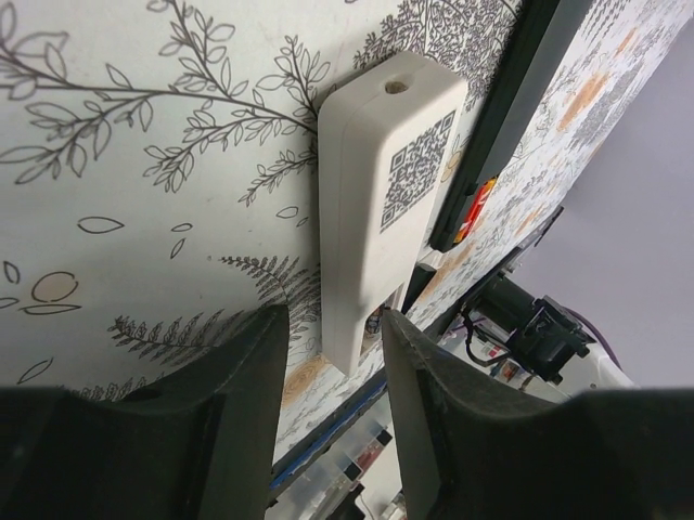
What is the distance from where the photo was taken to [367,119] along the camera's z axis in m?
0.089

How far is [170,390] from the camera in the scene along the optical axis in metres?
0.074

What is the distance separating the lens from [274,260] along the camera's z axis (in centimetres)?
12.8

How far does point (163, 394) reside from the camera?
0.071 metres

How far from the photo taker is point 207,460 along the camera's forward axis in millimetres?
59

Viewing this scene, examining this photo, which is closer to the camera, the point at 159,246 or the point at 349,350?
the point at 159,246

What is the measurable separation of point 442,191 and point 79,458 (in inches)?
7.59

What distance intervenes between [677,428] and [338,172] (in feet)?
0.272

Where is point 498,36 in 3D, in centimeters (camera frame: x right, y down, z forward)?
(5.6, -8.0, 14.7)

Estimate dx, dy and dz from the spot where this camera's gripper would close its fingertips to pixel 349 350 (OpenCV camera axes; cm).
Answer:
(0.6, 1.8, 2.9)

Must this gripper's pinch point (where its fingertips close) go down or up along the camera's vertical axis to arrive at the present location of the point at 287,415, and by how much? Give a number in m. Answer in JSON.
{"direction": "down", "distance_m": 0.070}

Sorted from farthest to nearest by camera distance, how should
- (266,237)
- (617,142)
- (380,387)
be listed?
(617,142) > (380,387) > (266,237)

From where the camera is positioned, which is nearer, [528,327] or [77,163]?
[77,163]

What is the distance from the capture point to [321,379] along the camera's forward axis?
25.3 centimetres

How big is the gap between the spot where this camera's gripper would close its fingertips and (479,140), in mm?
102

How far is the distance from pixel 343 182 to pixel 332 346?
10.4cm

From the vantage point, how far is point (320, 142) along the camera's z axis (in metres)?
0.101

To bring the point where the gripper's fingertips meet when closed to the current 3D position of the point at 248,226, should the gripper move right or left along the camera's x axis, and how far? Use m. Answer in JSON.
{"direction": "left", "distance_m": 0.021}

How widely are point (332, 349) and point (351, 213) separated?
100 mm

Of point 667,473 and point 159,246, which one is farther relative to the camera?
point 159,246

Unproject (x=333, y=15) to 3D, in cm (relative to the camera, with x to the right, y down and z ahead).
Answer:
(-0.1, -5.0, 8.6)

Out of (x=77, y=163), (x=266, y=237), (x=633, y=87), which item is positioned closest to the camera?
(x=77, y=163)

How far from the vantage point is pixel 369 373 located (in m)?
0.356

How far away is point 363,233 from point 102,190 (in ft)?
0.203

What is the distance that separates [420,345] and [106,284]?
0.231 ft

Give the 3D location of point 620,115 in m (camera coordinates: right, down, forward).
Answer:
(0.394, -0.208, 0.587)

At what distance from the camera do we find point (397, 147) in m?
0.093
